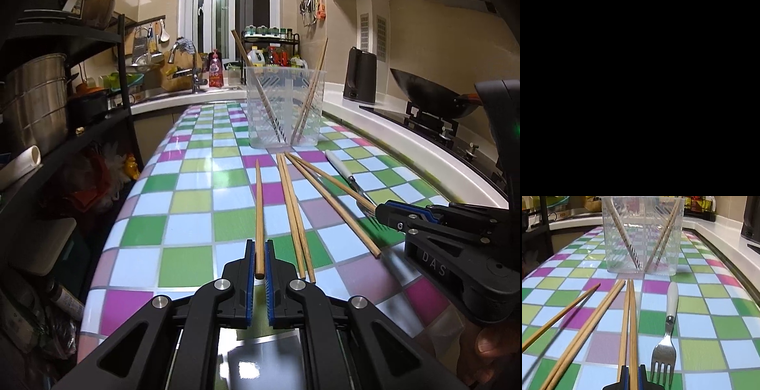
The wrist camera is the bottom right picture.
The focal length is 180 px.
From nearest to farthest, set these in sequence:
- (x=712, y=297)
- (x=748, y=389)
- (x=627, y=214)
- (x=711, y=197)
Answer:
(x=748, y=389) < (x=712, y=297) < (x=627, y=214) < (x=711, y=197)

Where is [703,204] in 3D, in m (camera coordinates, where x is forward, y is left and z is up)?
(1.124, -0.457, 0.680)

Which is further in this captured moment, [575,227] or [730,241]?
[575,227]

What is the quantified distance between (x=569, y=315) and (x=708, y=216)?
1.197 meters

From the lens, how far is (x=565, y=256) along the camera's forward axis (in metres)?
0.440

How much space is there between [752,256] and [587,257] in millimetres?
418

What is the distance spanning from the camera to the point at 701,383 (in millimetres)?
143

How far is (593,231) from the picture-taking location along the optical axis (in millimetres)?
729

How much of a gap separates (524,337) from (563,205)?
54.25 inches

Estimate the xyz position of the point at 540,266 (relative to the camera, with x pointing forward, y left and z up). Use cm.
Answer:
(39.3, 25.4, 8.0)

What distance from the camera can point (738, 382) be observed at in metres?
0.139

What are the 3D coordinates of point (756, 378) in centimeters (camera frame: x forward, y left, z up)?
(14.1, -12.8, -8.3)

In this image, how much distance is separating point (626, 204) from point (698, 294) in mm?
204

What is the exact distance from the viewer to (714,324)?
218 mm

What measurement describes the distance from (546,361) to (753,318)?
289 mm

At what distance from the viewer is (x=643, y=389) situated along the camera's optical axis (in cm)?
8.5

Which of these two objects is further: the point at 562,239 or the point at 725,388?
the point at 562,239

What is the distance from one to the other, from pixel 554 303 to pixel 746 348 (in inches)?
11.11

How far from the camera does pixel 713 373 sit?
0.152 m

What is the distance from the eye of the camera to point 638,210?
29.6 cm

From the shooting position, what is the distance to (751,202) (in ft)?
1.791

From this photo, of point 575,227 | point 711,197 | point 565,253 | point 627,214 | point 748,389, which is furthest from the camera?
point 711,197

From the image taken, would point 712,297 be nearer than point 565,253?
Yes
